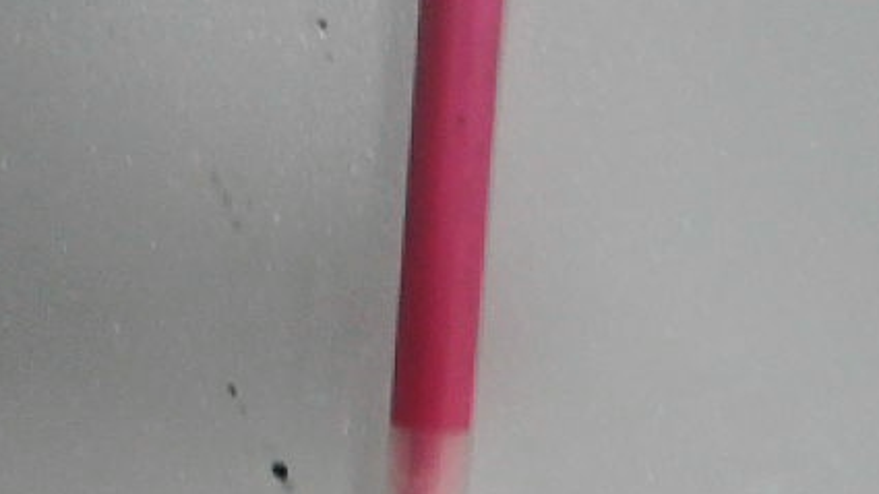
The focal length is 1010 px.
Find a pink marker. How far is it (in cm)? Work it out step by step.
Position in the image: (441, 441)
Opposite edges: (402, 274), (480, 280)
Size in the image = sqrt((480 - 402)^2 + (280 - 274)^2) = 78 px
True size ≈ 1.5 cm
Depth = focal length * true size / size in the image = 1010 * 1.5 / 78 = 19.4 cm
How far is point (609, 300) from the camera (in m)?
0.200
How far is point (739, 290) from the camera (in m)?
0.201
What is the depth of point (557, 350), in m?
0.200
